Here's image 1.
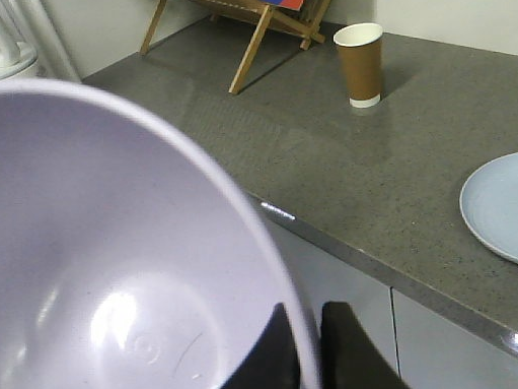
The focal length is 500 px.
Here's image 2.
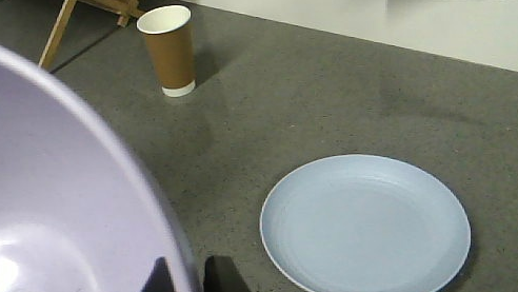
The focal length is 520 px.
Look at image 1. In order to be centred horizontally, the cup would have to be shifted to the left.
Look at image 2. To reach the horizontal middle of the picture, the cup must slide right.
